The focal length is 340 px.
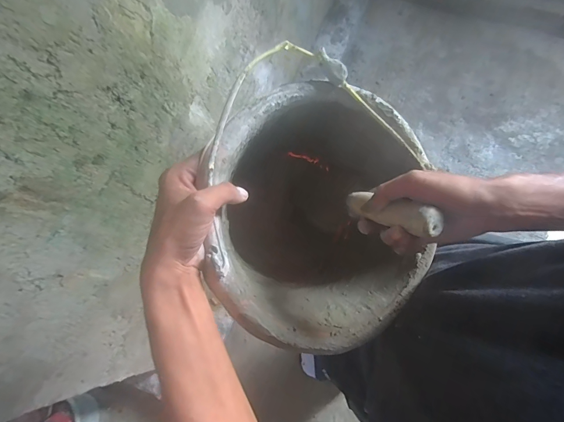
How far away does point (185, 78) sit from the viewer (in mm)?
756

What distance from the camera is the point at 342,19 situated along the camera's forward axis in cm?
153.8

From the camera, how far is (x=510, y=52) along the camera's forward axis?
147.7cm

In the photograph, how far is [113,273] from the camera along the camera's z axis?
0.784 metres

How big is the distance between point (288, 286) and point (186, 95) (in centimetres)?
52.3

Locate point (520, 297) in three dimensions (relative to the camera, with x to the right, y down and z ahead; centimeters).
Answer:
(18.2, 6.6, 24.3)

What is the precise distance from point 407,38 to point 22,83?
1.604 meters

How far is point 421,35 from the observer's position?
1.562 metres

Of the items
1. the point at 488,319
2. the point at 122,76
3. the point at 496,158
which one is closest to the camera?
the point at 488,319

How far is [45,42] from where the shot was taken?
469mm

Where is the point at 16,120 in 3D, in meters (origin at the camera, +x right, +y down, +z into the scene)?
(-0.343, -0.119, 0.478)

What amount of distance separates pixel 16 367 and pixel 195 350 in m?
0.540

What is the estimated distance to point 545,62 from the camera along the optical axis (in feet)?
4.730

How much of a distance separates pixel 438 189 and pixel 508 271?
91mm

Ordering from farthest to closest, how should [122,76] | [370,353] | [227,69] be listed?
[227,69]
[122,76]
[370,353]

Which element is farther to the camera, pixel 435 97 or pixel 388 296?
pixel 435 97

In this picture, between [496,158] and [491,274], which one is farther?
[496,158]

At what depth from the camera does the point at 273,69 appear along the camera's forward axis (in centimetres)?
118.4

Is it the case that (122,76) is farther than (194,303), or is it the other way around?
(122,76)

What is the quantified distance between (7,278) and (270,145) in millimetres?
443

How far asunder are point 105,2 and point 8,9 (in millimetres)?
138

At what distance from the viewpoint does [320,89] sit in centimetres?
36.6

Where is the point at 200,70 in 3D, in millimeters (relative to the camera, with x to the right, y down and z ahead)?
(-184, -326, 797)
